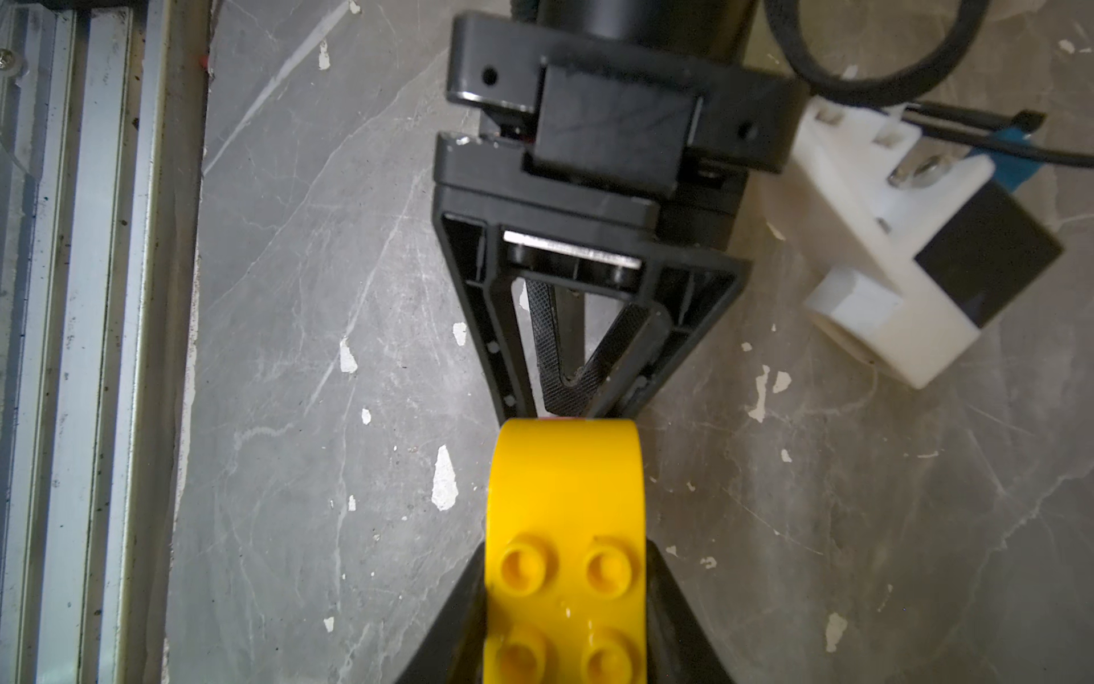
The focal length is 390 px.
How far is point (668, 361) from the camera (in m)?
0.090
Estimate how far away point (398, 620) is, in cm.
16.8
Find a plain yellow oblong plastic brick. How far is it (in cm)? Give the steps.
Location: (567, 495)
Edges: (485, 551), (644, 551)
Span in the image = 644 - 485 = 159 px
Real span ~ 3.0 cm
Distance from the camera = focal length * real span / span in the image = 390 * 3.0 / 159 = 7.4 cm
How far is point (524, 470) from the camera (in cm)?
7.5
